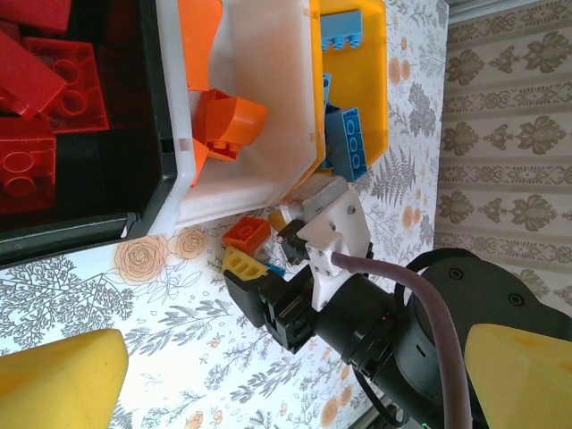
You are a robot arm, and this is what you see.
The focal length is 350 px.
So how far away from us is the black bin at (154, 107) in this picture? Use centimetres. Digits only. 17.4
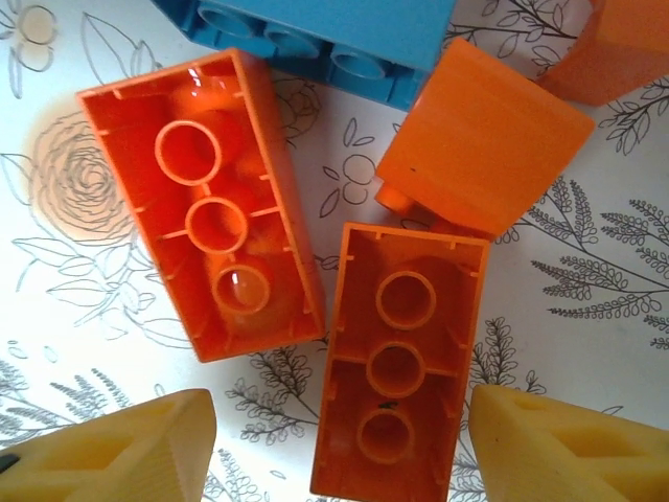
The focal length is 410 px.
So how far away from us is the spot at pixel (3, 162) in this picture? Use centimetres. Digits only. 11.5
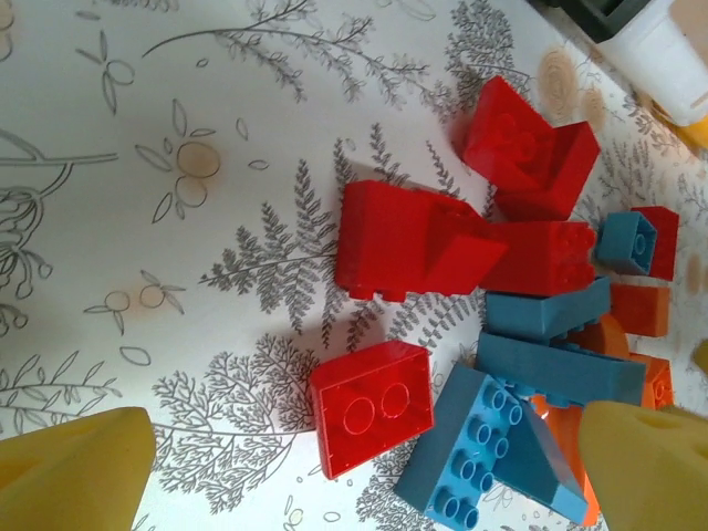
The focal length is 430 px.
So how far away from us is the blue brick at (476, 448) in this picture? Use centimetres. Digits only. 18.7
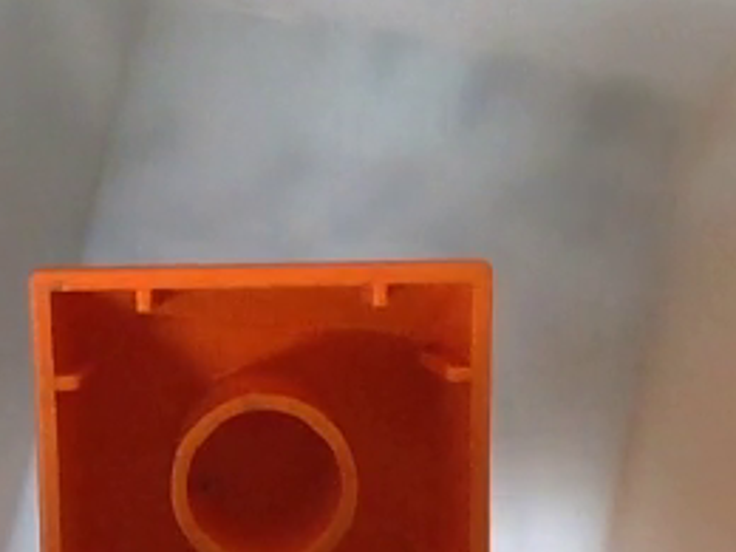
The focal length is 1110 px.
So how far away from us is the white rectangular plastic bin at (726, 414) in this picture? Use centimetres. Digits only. 14.9
